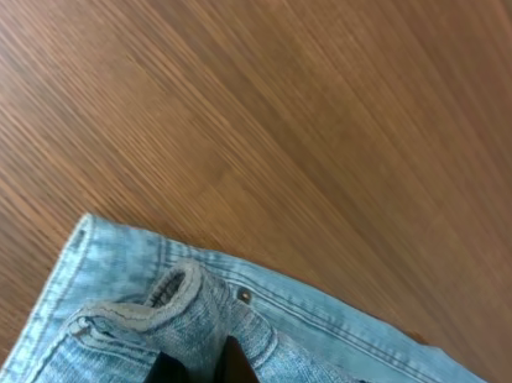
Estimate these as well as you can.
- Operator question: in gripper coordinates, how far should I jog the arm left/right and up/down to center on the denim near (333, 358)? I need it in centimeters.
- Right 8.2cm, down 12.4cm.
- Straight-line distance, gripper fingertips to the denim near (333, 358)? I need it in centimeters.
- 19.2cm.
